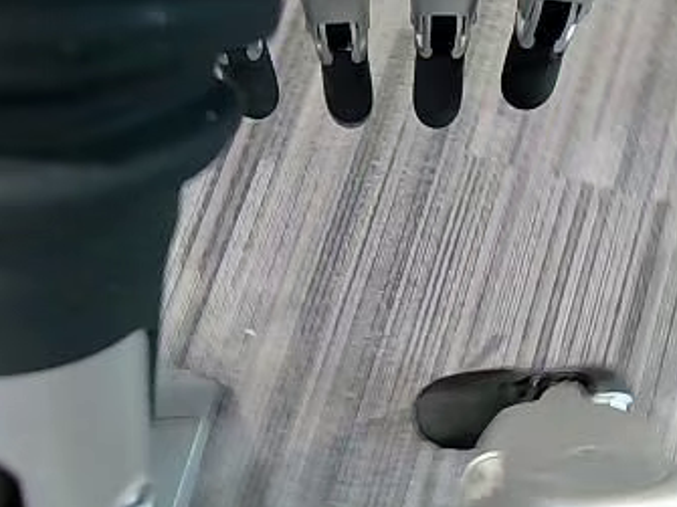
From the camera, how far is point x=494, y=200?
22.4 inches

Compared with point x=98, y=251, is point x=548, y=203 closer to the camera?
no

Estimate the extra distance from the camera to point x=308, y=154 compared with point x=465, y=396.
4.0 inches

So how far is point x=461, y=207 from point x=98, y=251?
21.1 inches

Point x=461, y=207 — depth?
22.5 inches

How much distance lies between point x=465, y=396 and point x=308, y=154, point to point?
10.4 inches

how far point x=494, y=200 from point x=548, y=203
1.9 inches

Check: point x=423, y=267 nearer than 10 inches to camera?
no

